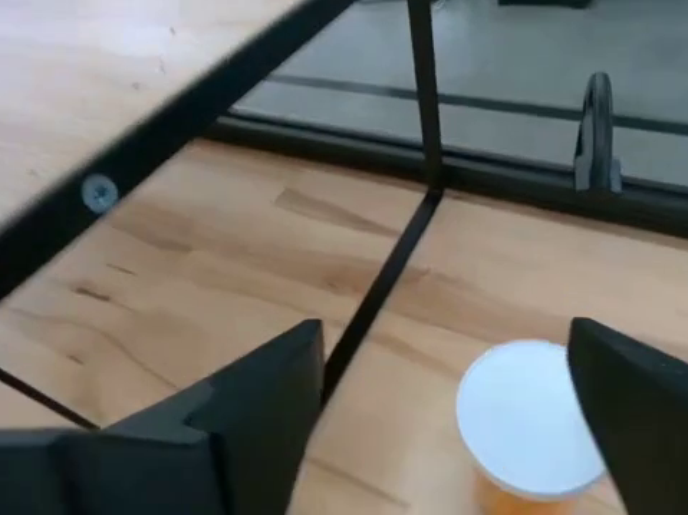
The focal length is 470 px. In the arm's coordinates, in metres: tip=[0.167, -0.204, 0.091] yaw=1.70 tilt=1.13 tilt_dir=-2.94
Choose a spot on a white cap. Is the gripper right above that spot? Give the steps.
White cap: at (524, 433)
Where the gripper would land: (462, 407)
Offset right in the picture ≈ 0.016 m
Offset up in the picture ≈ -0.009 m
Picture right, in the arm's axes = (cos(yaw), sin(yaw)) = (cos(1.70), sin(1.70)) = (-0.129, 0.992)
Picture up, in the arm's axes = (-sin(yaw), cos(yaw)) = (-0.992, -0.129)
Move = offset right × picture right + offset up × picture up = 0.016 × (-0.129, 0.992) + (-0.009) × (-0.992, -0.129) = (0.007, 0.017) m
Goal = tip + move = (0.167, -0.204) + (0.007, 0.017) = (0.174, -0.187) m
Length of the move = √(0.007² + 0.017²) = 0.018 m
Lined up (within 0.02 m)? 0.018 < 0.02, so yes
